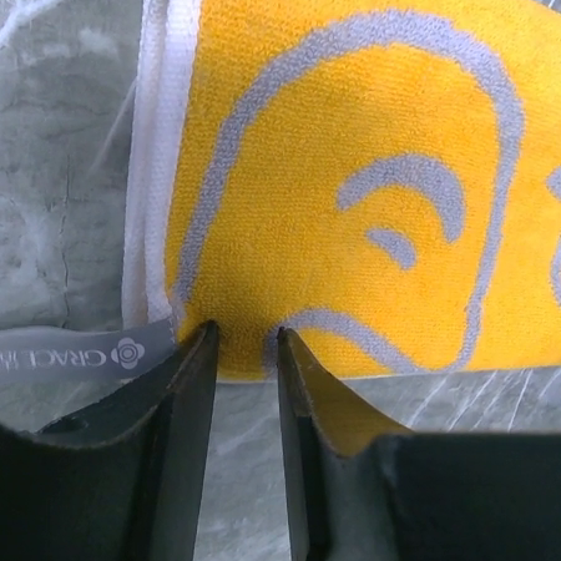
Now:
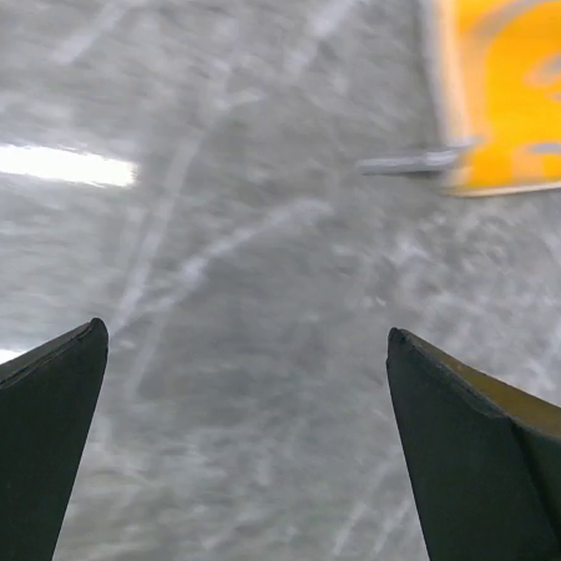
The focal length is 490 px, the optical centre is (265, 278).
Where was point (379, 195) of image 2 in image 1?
out of view
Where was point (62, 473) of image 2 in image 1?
on the gripper
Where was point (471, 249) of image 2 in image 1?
out of view
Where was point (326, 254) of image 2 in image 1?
out of view
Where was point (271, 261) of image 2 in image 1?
out of view
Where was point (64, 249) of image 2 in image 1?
out of view
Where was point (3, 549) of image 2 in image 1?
on the gripper
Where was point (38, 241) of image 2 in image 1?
out of view
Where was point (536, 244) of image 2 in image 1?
out of view
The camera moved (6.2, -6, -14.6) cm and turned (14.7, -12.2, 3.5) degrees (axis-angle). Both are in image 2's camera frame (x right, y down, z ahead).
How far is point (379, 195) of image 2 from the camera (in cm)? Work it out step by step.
In image 1: out of view, so can't triangulate
Depth by eye ≈ 30.5 cm
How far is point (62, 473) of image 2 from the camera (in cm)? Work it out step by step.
In image 1: it moves with the camera, so can't triangulate
Depth by eye ≈ 11.9 cm
